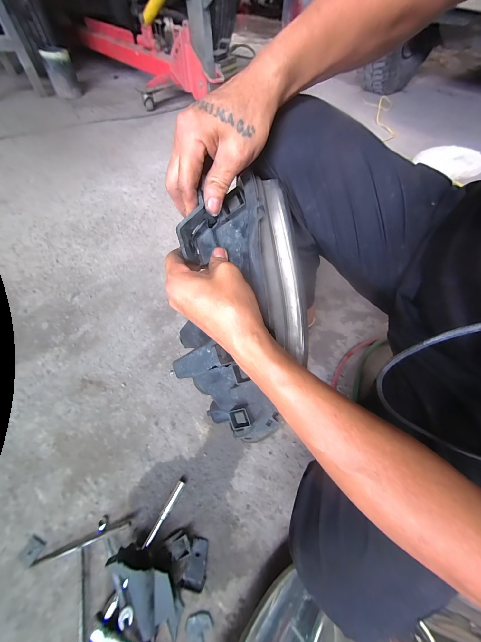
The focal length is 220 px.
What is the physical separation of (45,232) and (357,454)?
1154mm

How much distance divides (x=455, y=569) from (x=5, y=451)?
0.762 meters

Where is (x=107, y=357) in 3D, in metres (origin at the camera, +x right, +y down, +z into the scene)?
(-0.368, 0.102, 0.599)

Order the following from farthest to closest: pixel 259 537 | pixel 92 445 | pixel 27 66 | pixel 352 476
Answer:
pixel 27 66 → pixel 92 445 → pixel 259 537 → pixel 352 476

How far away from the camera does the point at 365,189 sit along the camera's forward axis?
270mm

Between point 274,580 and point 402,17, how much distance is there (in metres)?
0.752

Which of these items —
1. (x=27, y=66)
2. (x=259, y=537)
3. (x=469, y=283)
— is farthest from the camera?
(x=27, y=66)

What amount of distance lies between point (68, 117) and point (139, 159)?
640 mm

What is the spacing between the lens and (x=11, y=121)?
1233 mm

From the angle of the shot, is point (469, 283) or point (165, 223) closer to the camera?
point (469, 283)

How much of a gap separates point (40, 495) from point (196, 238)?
615 mm

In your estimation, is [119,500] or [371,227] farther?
[119,500]

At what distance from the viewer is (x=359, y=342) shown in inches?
24.58

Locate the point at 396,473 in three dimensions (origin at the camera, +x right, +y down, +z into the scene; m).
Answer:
(0.110, 0.108, 0.153)

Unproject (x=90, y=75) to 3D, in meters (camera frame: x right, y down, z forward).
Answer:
(-1.143, -1.870, 1.653)

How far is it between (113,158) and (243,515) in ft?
5.063

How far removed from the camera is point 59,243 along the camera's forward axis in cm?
80.2

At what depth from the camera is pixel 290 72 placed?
7.62 inches

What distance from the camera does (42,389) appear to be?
55.4 cm

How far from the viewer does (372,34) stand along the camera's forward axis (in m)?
0.209

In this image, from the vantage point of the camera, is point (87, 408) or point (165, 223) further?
point (165, 223)

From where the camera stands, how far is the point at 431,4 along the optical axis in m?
0.205

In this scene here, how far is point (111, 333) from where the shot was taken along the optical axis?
63.7cm
